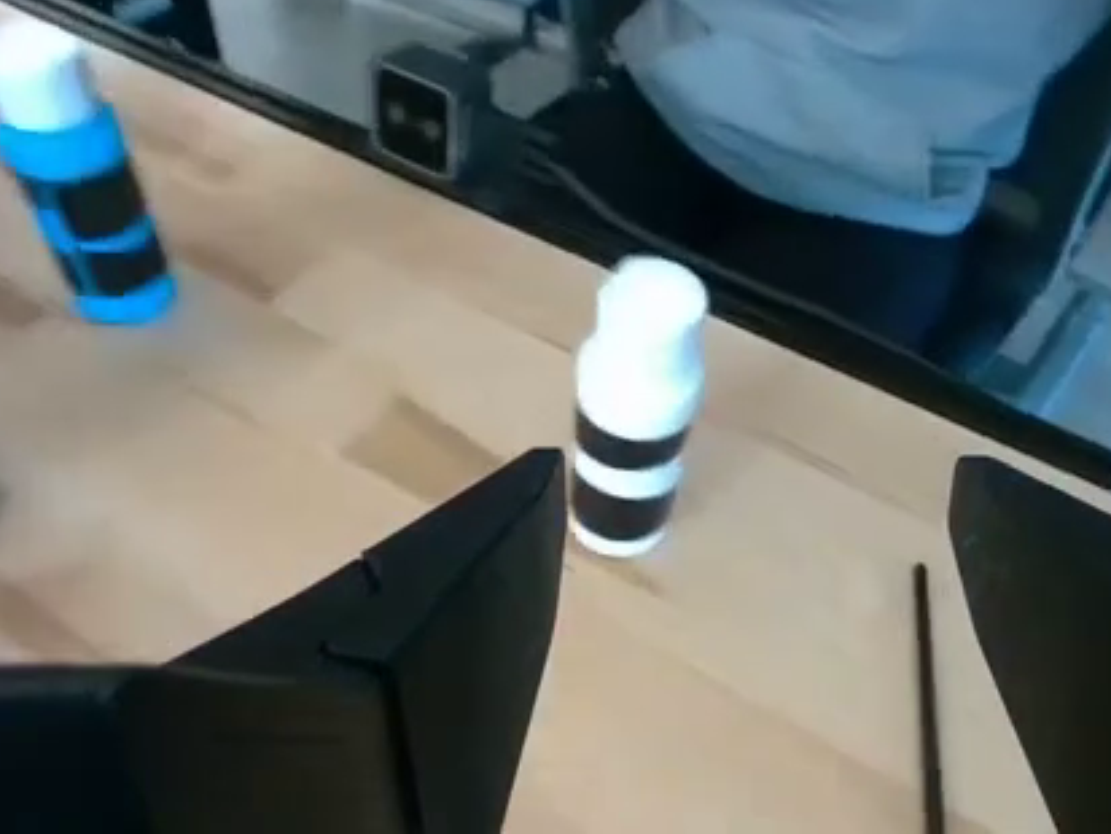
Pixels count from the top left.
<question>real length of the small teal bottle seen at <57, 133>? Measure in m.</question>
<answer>0.104</answer>
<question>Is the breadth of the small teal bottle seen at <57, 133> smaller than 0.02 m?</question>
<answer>No.</answer>
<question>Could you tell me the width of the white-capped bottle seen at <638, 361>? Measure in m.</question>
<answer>0.032</answer>
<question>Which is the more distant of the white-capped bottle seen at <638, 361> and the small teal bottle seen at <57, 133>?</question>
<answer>small teal bottle</answer>
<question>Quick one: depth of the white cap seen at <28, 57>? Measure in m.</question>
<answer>0.249</answer>
